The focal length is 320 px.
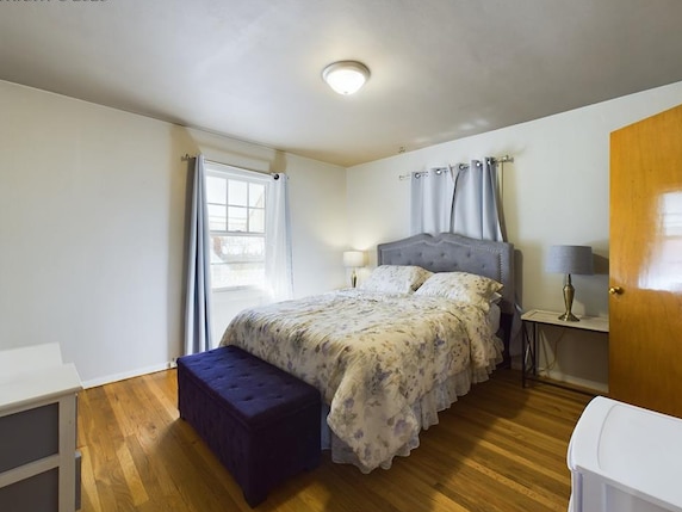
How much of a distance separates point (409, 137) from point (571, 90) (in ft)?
5.01

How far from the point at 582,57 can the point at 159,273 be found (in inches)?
150

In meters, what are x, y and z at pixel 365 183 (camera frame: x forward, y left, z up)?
(4.66, -0.36, 1.06)

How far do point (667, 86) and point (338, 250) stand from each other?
3687mm

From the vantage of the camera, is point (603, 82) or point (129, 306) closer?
point (603, 82)

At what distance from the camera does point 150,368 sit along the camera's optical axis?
3142mm

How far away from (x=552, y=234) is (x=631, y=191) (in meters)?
0.91

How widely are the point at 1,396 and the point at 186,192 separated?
2.59 m

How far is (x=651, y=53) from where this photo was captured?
6.46ft

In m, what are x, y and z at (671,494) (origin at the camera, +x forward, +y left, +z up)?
(0.72, -0.72, -0.52)

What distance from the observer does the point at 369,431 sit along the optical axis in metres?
1.71

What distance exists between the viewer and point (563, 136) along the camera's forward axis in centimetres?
289

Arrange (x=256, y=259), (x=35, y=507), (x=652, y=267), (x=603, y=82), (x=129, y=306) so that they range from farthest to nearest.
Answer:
(x=256, y=259), (x=129, y=306), (x=603, y=82), (x=652, y=267), (x=35, y=507)

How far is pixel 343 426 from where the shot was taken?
164 centimetres

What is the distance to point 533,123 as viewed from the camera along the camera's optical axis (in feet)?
10.0

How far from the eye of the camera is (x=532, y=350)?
301 centimetres

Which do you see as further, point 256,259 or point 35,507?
point 256,259

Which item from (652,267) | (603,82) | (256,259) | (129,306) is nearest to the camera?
(652,267)

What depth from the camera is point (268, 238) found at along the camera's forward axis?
4013mm

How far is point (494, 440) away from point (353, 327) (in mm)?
1109

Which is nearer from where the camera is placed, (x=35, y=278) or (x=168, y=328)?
(x=35, y=278)

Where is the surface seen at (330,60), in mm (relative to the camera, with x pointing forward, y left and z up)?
(2078, 66, 1285)

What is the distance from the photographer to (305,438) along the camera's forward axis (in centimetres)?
175
